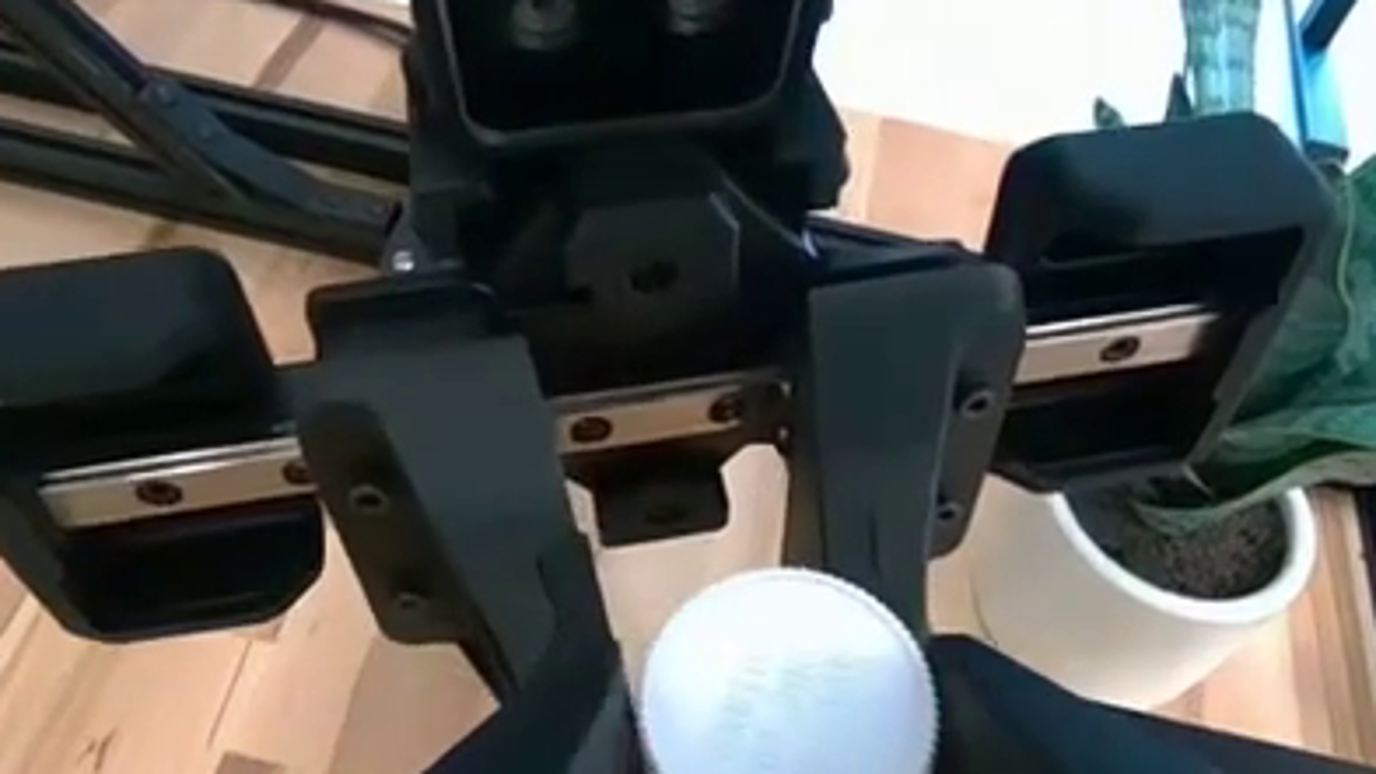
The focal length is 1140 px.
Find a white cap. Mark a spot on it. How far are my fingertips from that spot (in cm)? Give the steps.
Where the fingertips would meet: at (794, 683), depth ~ 10.9 cm
White cap: at (789, 716), depth ~ 9.6 cm
Ahead = object depth - fingertip depth = 9.6 - 10.9 = -1.3 cm
Right of the fingertips ~ -0.2 cm
Down from the fingertips ~ 0.1 cm
Straight-line distance = sqrt(ahead**2 + right**2 + down**2) = sqrt((-1.3)**2 + (-0.2)**2 + 0.1**2) = 1.3 cm
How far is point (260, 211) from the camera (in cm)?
48.4
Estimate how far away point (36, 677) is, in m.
0.37
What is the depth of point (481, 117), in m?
0.14
